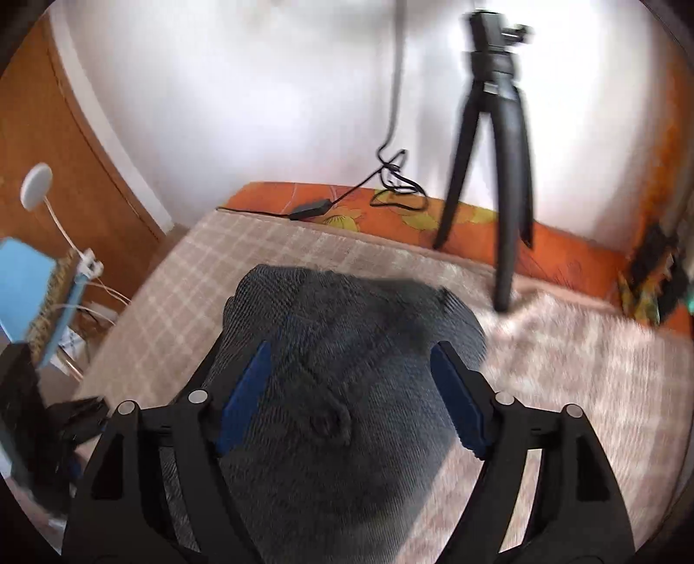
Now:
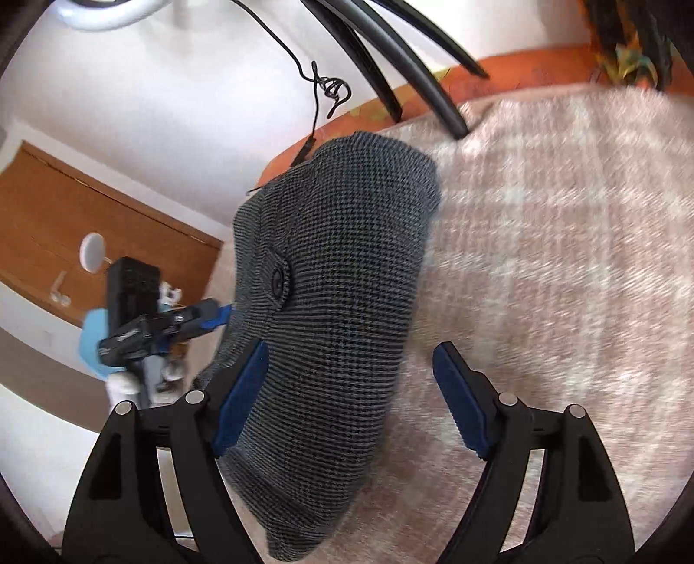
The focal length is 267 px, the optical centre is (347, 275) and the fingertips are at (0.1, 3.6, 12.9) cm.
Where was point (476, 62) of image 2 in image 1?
[530, 227]
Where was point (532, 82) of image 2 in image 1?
[566, 277]
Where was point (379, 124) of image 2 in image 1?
[413, 235]
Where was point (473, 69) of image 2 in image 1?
[525, 234]
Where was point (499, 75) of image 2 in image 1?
[541, 251]
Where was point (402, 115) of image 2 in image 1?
[445, 244]
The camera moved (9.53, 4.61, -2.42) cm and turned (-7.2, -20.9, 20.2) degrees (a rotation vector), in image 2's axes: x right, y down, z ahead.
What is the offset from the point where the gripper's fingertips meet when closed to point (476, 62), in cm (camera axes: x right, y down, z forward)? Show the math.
In image 1: (530, 227)
Lens distortion: large, but it mostly cancels out here
With the camera's turn undone = (530, 227) rotated by (7.2, 20.9, -20.2) degrees = (694, 47)
Disparity in x = 694 - 476 = 218 px
Pixels from centre = 694 - 347 = 347 px
Depth = (focal length * move right - pixels from centre * move ahead) / disparity = (267 * 9.53 - 347 * (-2.42)) / 218 = (2544.51 - (-839.74)) / 218 = 3384.25 / 218 = 15.5 cm
Right of the camera: about 11.1 cm
Down from the camera: about -18.4 cm
From the fingertips = (right, down, depth) - fingertips = (11.1, -18.4, 15.5) - (0.1, 3.6, 12.9) = (11.0, -22.0, 2.6) cm
Between the fingers? no
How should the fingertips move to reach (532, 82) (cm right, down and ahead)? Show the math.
In image 1: (566, 277)
Lens distortion: too large to triangulate
Depth: about 11.6 cm
Right of the camera: about 13.2 cm
Down from the camera: about -13.7 cm
From the fingertips = (right, down, depth) - fingertips = (13.2, -13.7, 11.6) - (0.1, 3.6, 12.9) = (13.1, -17.3, -1.3) cm
Between the fingers? no
